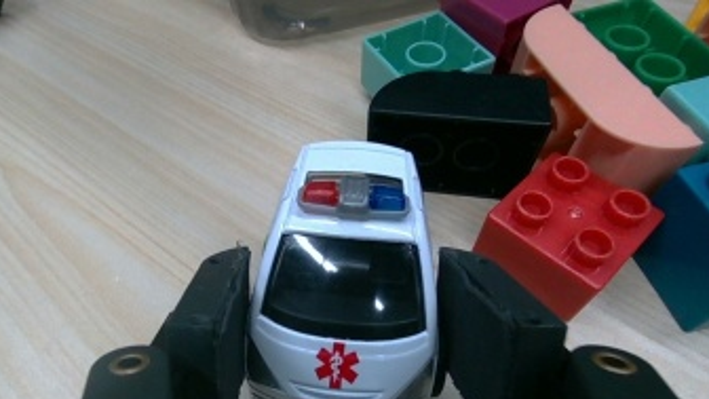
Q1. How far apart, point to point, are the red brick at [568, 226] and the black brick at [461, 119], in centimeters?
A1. 3.9 cm

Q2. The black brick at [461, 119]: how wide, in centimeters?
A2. 4.7 cm

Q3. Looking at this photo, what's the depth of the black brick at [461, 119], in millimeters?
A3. 121 mm

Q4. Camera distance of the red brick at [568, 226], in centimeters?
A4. 11.5 cm

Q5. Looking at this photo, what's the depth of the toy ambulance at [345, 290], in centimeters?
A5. 8.2 cm

